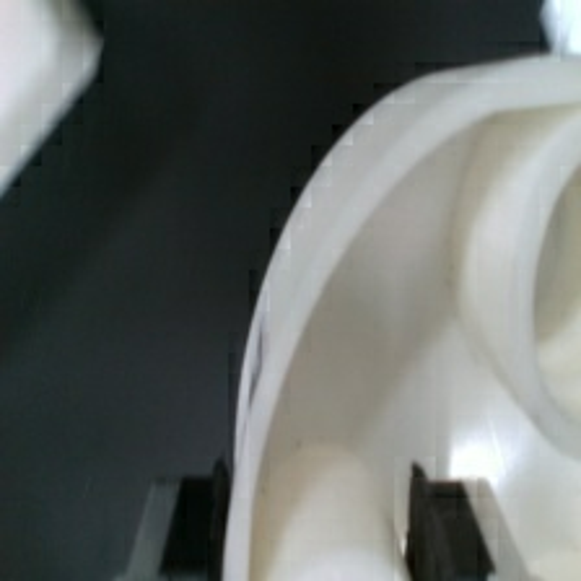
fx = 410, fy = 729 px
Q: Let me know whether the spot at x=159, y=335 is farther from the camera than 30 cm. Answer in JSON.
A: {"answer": false}
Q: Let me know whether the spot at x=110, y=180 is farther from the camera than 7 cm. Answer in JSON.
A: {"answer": true}
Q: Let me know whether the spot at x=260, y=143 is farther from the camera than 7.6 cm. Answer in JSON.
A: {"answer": true}
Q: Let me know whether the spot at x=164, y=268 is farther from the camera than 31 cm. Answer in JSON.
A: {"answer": false}
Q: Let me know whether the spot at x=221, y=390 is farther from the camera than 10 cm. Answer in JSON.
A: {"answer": true}
